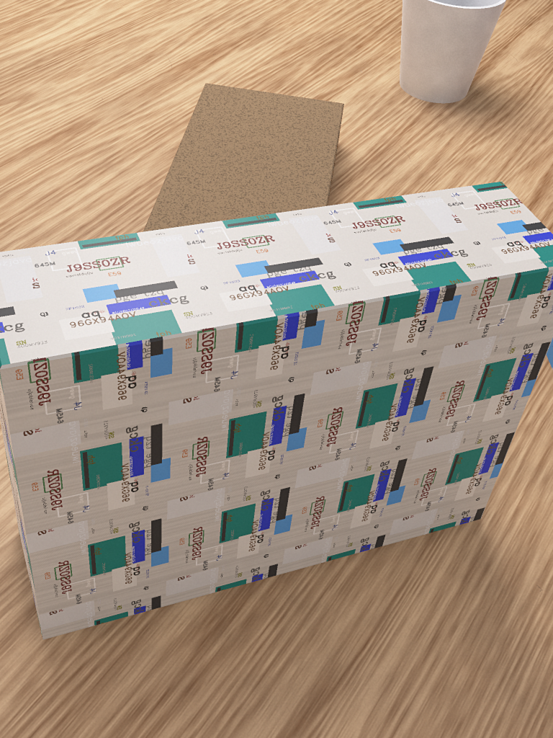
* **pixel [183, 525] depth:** 358 millimeters.
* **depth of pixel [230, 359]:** 304 millimeters.
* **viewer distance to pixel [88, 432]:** 303 millimeters.
